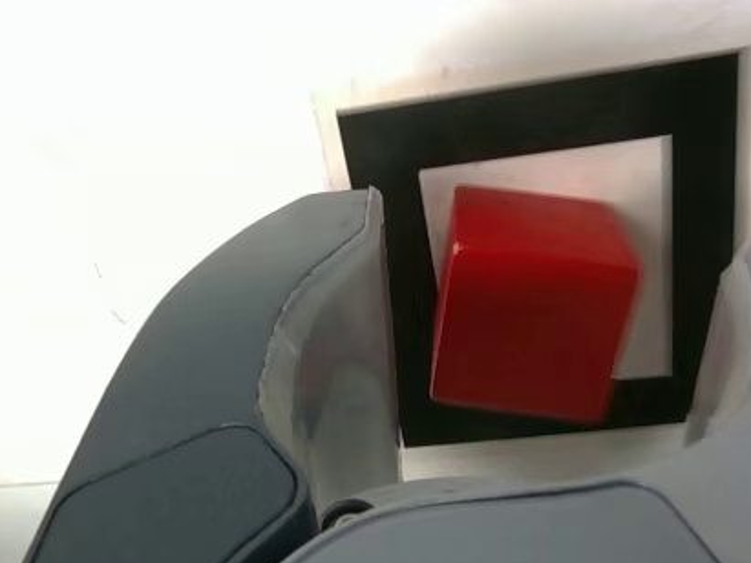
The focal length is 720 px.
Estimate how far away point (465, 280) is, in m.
0.155
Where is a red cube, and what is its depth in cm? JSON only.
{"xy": [539, 280], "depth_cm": 15.3}
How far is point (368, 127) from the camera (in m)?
0.179
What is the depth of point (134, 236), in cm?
19.9
